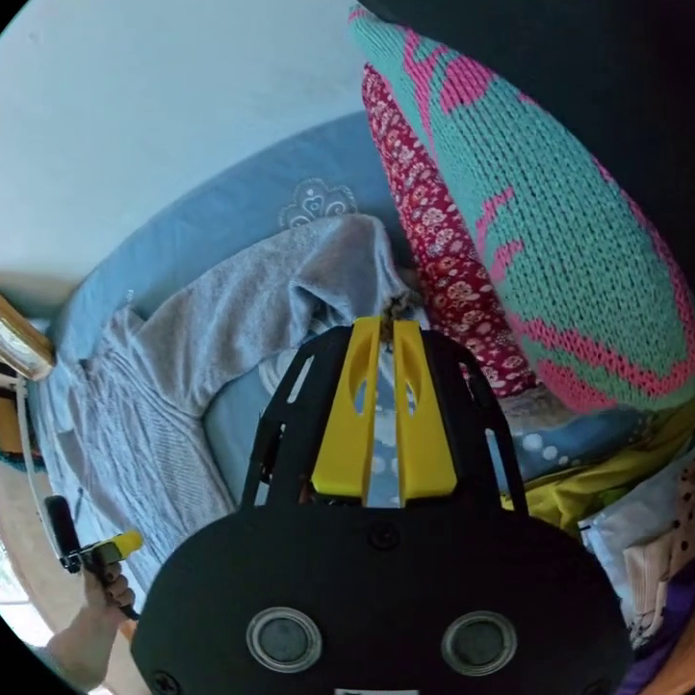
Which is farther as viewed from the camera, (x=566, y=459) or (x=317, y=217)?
(x=317, y=217)

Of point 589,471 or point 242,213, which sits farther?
point 242,213

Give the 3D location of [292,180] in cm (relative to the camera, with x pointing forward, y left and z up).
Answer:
(38.8, 9.8, 26.9)

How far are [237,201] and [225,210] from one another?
0.089 feet

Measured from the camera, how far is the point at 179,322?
16.81 inches

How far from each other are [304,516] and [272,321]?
33.4 centimetres

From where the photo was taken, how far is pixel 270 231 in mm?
389

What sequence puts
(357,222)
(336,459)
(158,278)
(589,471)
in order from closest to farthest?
(336,459)
(589,471)
(357,222)
(158,278)

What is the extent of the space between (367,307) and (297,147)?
1.117 feet

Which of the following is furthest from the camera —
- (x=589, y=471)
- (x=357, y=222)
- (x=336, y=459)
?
(x=357, y=222)

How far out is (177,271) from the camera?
44.6cm

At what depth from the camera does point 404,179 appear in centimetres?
21.8

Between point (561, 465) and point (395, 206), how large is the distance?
39.3 cm

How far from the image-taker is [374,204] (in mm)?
339

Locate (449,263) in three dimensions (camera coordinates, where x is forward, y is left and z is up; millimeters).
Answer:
(206, -84, 70)

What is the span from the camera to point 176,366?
419mm

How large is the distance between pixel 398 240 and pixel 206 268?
1.067ft

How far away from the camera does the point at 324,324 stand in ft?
1.112

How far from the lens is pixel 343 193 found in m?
0.357

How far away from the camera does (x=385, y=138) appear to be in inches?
8.78

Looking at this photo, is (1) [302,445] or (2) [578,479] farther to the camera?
(2) [578,479]

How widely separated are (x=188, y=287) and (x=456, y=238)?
1.440 feet

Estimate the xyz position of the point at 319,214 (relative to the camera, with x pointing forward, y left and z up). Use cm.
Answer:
(36.5, 4.6, 19.3)
